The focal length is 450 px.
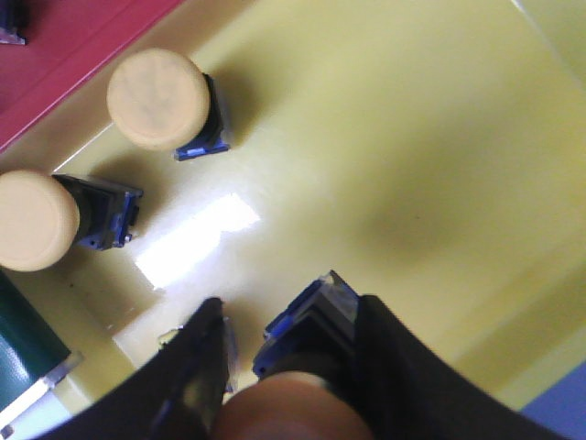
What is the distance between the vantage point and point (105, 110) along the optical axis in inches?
9.45

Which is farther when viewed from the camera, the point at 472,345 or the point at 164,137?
the point at 472,345

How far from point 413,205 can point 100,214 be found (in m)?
0.157

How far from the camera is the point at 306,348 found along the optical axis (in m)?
0.126

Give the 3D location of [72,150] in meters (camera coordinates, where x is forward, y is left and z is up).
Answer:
(0.245, 0.117, 0.032)

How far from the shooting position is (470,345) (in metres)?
0.243

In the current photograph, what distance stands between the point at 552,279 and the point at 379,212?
0.320ft

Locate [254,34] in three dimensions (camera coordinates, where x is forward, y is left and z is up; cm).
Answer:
(24.3, 1.9, 9.4)

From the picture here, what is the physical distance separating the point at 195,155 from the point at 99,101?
0.193 ft

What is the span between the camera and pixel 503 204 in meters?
0.241

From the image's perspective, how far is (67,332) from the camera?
0.708ft

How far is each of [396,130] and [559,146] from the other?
0.281 feet

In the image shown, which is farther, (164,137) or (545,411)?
(545,411)

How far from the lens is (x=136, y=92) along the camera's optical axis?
0.560ft

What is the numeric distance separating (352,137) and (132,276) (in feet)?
0.470

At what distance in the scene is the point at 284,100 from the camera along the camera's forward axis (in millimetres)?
244

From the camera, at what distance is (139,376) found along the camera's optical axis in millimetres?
78

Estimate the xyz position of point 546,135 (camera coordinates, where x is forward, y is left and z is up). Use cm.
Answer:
(23.9, -13.4, 3.9)

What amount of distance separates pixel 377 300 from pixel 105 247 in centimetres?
15.5

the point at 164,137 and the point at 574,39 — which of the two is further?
the point at 574,39

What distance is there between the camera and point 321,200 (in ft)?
0.804
